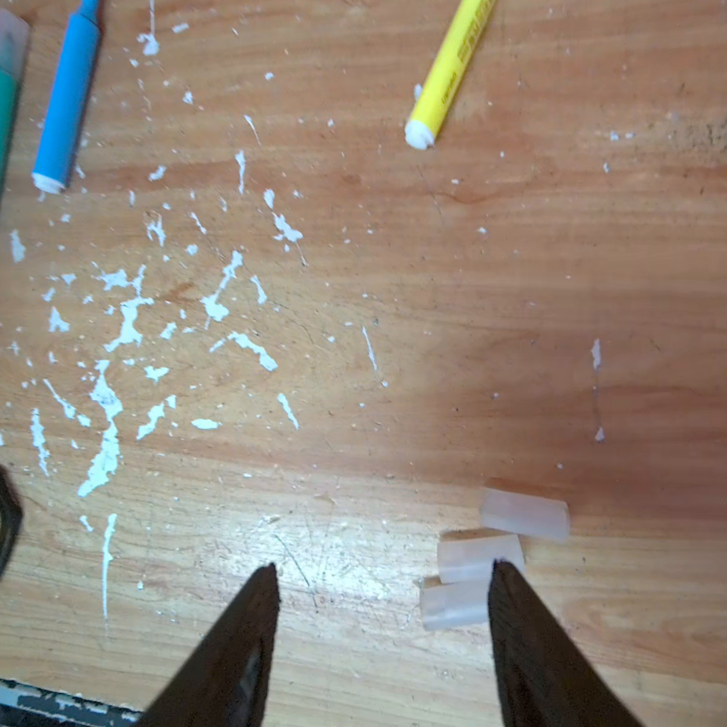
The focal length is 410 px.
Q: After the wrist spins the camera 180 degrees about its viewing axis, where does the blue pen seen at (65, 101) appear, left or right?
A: Right.
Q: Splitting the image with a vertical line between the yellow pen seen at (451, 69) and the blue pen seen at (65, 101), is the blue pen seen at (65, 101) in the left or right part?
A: Left.
